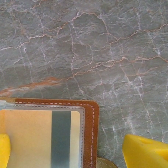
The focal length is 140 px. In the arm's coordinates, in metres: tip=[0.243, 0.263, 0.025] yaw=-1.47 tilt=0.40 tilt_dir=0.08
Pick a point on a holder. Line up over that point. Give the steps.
Holder: pixel (91, 140)
Going straight down, the gripper lands at: (66, 138)
Error right in the picture ≈ 0.017 m
Error up in the picture ≈ -0.002 m
Picture right, in the arm's axes = (cos(yaw), sin(yaw)) = (cos(-1.47), sin(-1.47)) = (0.101, -0.995)
Picture up, in the arm's axes = (-sin(yaw), cos(yaw)) = (0.995, 0.101)
Move = error right · picture right + error up · picture up = 0.017 · (0.101, -0.995) + (-0.002) · (0.995, 0.101) = (0.000, -0.017) m
New position = tip + move = (0.243, 0.263) + (0.000, -0.017) = (0.243, 0.246) m
Distance to move = √(0.000² + (-0.017)²) = 0.017 m
Already lined up (within 0.02 m)? 0.017 < 0.02, so yes
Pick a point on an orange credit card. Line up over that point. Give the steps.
Orange credit card: pixel (39, 141)
Going straight down, the gripper lands at: (66, 138)
Error right in the picture ≈ -0.018 m
Error up in the picture ≈ -0.001 m
Picture right, in the arm's axes = (cos(yaw), sin(yaw)) = (cos(-1.47), sin(-1.47)) = (0.101, -0.995)
Picture up, in the arm's axes = (-sin(yaw), cos(yaw)) = (0.995, 0.101)
Move = error right · picture right + error up · picture up = -0.018 · (0.101, -0.995) + (-0.001) · (0.995, 0.101) = (-0.003, 0.018) m
New position = tip + move = (0.243, 0.263) + (-0.003, 0.018) = (0.240, 0.281) m
Distance to move = √((-0.003)² + 0.018²) = 0.018 m
Already lined up (within 0.02 m)? 0.018 < 0.02, so yes
